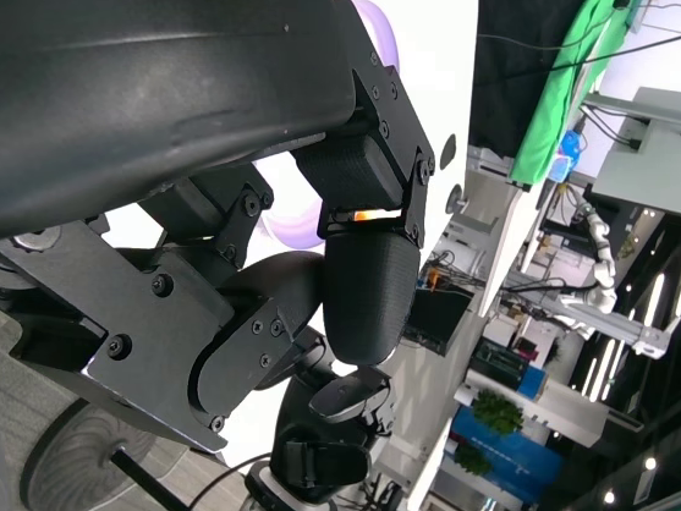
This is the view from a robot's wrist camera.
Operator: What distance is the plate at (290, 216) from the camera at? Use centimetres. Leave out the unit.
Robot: 40.9
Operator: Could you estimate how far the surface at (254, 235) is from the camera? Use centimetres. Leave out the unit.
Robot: 38.1
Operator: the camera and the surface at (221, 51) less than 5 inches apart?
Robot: yes
